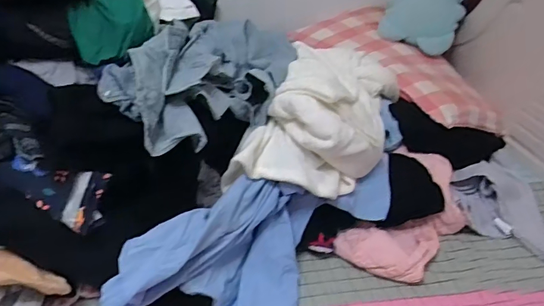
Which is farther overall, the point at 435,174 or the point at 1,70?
the point at 435,174

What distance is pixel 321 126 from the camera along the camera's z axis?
0.820 m

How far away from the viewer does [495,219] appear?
1.037m

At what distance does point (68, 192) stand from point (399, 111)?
902 mm

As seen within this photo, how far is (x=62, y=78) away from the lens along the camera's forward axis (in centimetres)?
78.6

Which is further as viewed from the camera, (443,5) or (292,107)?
(443,5)

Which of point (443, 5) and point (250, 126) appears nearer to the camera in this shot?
point (250, 126)

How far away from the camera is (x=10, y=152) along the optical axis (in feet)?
2.234

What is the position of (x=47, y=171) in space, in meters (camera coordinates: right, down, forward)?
(-0.363, 0.030, 0.684)

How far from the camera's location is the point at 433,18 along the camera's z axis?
1477 millimetres

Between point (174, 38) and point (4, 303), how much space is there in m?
0.534

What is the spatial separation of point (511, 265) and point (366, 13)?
0.983 m

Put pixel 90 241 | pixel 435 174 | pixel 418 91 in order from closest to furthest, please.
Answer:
pixel 90 241 < pixel 435 174 < pixel 418 91

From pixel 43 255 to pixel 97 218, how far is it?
0.138 metres

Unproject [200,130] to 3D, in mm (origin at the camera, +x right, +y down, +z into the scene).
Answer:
(-123, -39, 731)

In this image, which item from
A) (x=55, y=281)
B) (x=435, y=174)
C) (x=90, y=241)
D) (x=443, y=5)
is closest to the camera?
(x=55, y=281)

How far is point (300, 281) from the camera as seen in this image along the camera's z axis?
0.876 meters

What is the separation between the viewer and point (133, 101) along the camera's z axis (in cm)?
69.3

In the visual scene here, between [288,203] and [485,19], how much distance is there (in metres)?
1.003

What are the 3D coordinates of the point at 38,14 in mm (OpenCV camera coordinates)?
(-401, -238, 729)

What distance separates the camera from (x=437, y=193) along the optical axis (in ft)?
3.226

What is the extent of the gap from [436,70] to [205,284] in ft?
3.323

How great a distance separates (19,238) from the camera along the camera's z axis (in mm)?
727
